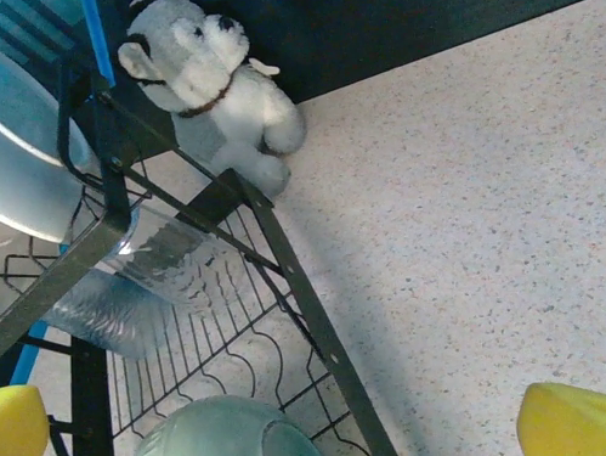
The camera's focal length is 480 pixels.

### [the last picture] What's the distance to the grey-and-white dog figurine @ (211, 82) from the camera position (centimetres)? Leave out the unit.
46.8

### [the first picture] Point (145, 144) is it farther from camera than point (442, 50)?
Yep.

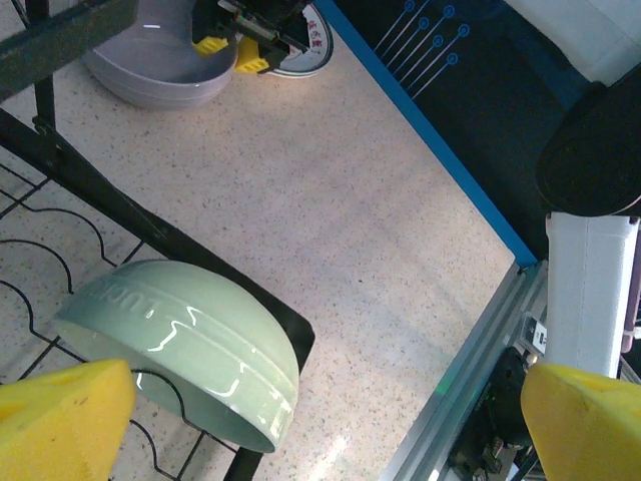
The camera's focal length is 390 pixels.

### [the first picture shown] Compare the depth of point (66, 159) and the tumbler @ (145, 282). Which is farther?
tumbler @ (145, 282)

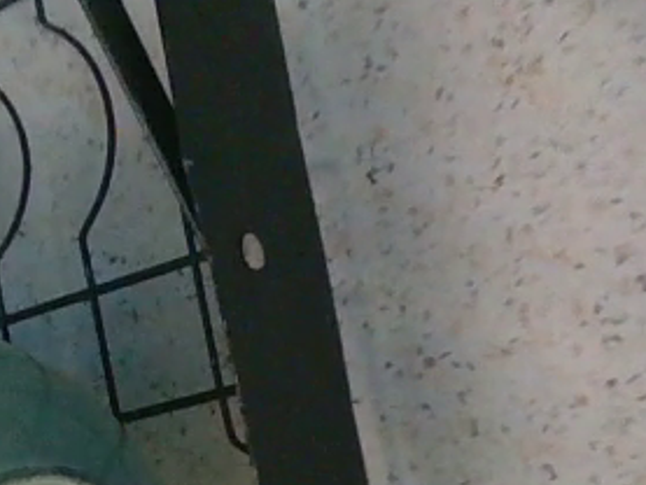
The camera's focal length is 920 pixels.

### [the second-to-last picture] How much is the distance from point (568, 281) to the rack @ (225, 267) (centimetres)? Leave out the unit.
27.0

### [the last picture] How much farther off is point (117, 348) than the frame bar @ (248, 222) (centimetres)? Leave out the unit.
8.7

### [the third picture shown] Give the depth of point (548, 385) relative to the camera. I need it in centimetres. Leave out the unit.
22.0

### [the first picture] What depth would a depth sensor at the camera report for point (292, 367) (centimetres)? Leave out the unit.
40.9

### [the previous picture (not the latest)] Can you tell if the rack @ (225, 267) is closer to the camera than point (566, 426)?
Nope.

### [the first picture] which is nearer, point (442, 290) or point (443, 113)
point (442, 290)

